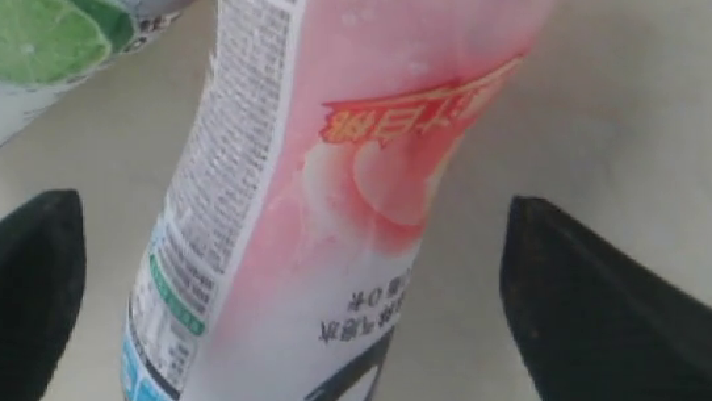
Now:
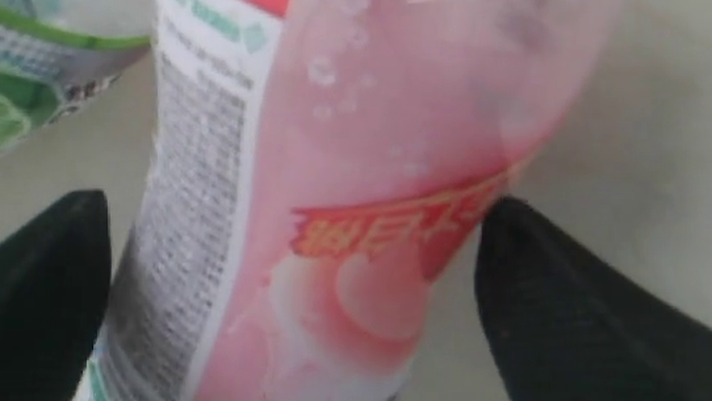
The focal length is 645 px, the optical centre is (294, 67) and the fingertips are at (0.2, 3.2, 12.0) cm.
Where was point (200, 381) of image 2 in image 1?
[244, 253]
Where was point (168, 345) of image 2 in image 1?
[220, 224]
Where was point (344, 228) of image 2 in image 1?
[362, 119]
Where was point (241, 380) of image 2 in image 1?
[277, 251]
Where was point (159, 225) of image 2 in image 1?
[215, 128]
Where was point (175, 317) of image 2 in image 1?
[226, 201]
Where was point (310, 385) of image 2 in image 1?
[332, 256]
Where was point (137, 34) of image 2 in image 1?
out of view
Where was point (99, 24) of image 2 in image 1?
out of view
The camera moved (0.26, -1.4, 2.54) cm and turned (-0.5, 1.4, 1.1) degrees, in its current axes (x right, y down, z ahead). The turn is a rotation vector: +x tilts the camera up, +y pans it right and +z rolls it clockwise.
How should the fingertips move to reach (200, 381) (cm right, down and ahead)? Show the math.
Same point in image 1: (244, 253)
Lens distortion: small
Corrected for the turn = (244, 253) rotated by (0.5, -1.4, -1.1) degrees = (232, 248)
Disparity in y = 248 - 381 = -133 px
Pixels from centre = 248 - 67 = 181 px
Depth = (focal length × move down - pixels from centre × move ahead) / disparity = (645 × (-1.4) - 181 × 2.54) / (-133) = (-903 - 459.74) / (-133) = -1362.74 / (-133) = 10.2 cm
Right of the camera = (x - centre x) × depth / focal length = (200 - 294) × 10.2 / 645 = -1.5 cm
Down from the camera = (y - centre y) × depth / focal length = (381 - 67) × 10.2 / 645 = 5.0 cm
From the fingertips = (right, down, depth) - fingertips = (-1.5, 5.0, 10.2) - (0.2, 3.2, 12.0) = (-1.7, 1.8, -1.8) cm
Between the fingers? maybe
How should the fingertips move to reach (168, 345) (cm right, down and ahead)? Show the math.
Same point in image 1: (220, 224)
Lens distortion: small
Corrected for the turn = (220, 224) rotated by (0.5, -1.4, -1.1) degrees = (207, 220)
Disparity in y = 220 - 345 = -125 px
Pixels from centre = 220 - 67 = 153 px
Depth = (focal length × move down - pixels from centre × move ahead) / disparity = (645 × (-1.4) - 153 × 2.54) / (-125) = (-903 - 388.62) / (-125) = -1291.62 / (-125) = 10.3 cm
Right of the camera = (x - centre x) × depth / focal length = (168 - 294) × 10.3 / 645 = -2.0 cm
Down from the camera = (y - centre y) × depth / focal length = (345 - 67) × 10.3 / 645 = 4.4 cm
From the fingertips = (right, down, depth) - fingertips = (-2.0, 4.4, 10.3) - (0.2, 3.2, 12.0) = (-2.2, 1.2, -1.7) cm
Between the fingers? maybe
